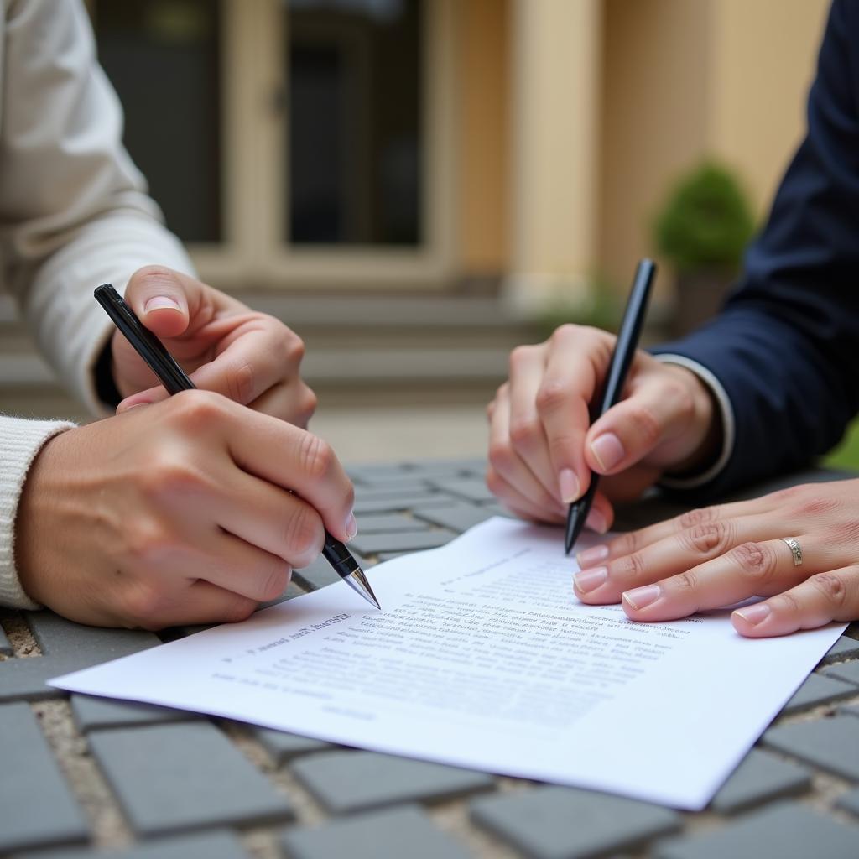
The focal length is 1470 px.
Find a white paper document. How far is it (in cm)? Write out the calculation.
Location: (491, 675)
Opposite edges: (51, 681), (791, 693)
Span in the image = √((791 − 51)² + (693 − 681)²) = 740 px
Actual span ≈ 24.4 cm
Distance = focal length × actual span / span in the image = 1470 × 24.4 / 740 = 48.5 cm
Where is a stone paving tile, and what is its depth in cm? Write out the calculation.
Location: (184, 779)
Opposite edges: (93, 753), (288, 807)
Span in the image = √((288 − 93)² + (807 − 753)²) = 202 px
Actual span ≈ 5.7 cm
Distance = focal length × actual span / span in the image = 1470 × 5.7 / 202 = 41.5 cm
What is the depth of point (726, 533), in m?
0.597
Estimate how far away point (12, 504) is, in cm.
54.4
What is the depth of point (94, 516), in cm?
53.3
